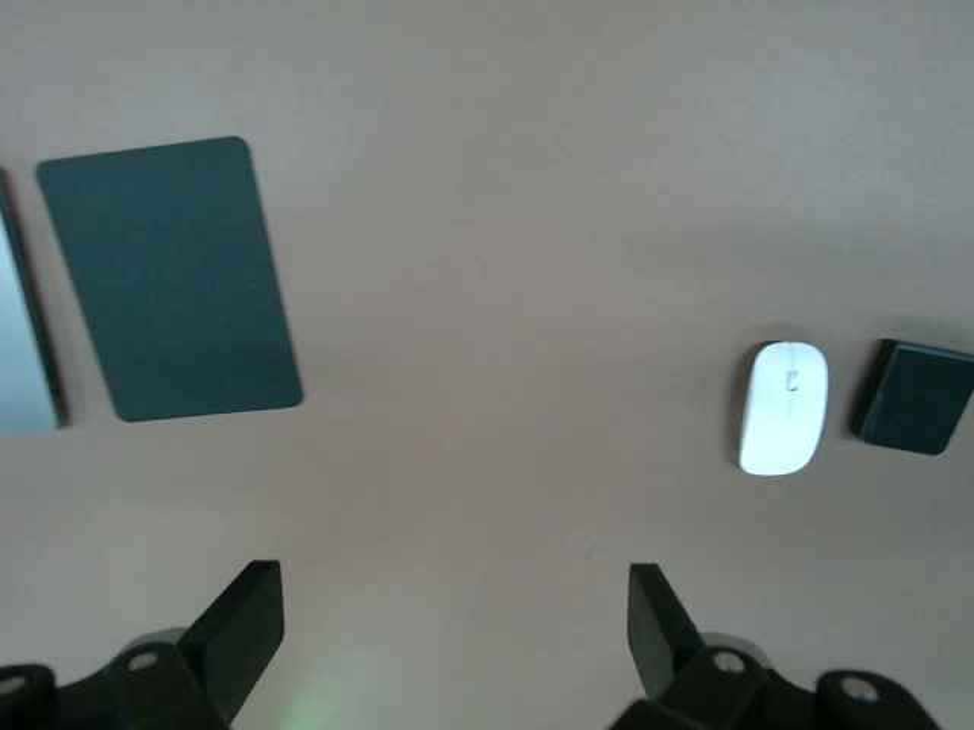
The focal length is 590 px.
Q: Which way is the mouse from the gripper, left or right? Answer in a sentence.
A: With respect to the fingers, the mouse is located on the right.
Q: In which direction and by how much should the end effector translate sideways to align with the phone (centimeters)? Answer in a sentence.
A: To be in line with the phone, the fingertips should slide 33.9cm to the right.
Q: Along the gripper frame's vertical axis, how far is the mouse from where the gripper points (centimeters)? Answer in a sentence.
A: The gripper's vertical error to the mouse, expressed in its own frame, is 1.0cm up.
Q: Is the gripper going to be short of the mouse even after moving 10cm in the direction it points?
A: yep
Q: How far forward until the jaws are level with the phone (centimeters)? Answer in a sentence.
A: The gripper's remaining advance to be level with the phone is 29.1cm.
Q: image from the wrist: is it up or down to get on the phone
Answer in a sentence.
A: To point straight at the phone, the robot's hand shifts in its camera picture up.
